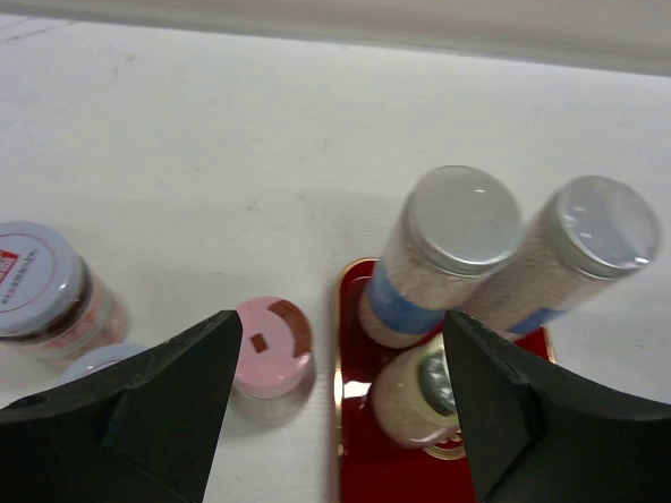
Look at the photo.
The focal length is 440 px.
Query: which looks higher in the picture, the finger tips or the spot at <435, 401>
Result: the finger tips
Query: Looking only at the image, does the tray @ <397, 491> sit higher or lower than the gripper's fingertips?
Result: lower
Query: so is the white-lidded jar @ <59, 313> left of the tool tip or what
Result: yes
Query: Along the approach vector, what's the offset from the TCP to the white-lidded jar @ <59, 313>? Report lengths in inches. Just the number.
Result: 1.8
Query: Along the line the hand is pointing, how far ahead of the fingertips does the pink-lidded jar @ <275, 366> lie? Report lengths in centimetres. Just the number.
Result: 1.8
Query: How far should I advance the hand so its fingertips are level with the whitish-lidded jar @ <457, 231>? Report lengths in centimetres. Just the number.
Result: 6.5
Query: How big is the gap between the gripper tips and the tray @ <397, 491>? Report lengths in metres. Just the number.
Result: 0.200
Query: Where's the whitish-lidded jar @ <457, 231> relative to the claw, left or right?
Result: right
